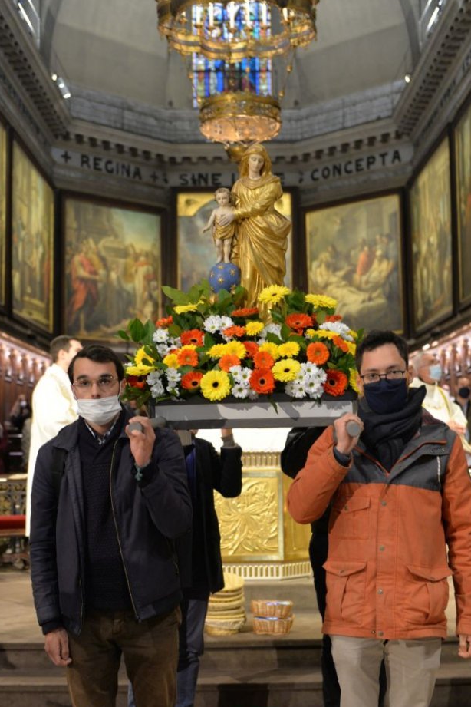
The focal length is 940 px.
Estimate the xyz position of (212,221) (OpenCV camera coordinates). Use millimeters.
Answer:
(-242, -1366, 9851)

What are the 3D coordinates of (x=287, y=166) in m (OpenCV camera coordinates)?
(1.56, -5.64, 28.66)

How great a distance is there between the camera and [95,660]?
3.28m

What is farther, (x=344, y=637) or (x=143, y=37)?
(x=143, y=37)

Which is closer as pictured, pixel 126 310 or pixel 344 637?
pixel 344 637

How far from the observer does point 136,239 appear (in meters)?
28.0

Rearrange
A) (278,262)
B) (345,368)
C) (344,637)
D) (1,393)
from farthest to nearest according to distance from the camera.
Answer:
(1,393), (278,262), (345,368), (344,637)

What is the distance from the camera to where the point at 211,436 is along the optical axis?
915 cm

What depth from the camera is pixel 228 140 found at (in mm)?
14072

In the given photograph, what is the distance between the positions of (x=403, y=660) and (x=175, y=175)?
2654cm

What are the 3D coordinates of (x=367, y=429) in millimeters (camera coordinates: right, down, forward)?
(463, 267, 3306)

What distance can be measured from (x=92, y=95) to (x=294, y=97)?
245 inches

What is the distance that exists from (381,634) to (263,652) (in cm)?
287

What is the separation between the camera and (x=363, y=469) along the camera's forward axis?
333 cm

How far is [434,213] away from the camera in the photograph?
24057 millimetres

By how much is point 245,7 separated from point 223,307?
504 inches

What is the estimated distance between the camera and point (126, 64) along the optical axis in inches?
1129

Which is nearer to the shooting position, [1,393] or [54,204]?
[1,393]

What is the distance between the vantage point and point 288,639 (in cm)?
590

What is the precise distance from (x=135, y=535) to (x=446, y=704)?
3039 millimetres

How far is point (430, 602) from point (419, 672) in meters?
0.24

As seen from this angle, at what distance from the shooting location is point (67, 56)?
89.4 feet

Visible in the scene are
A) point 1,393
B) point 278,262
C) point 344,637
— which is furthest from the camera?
point 1,393
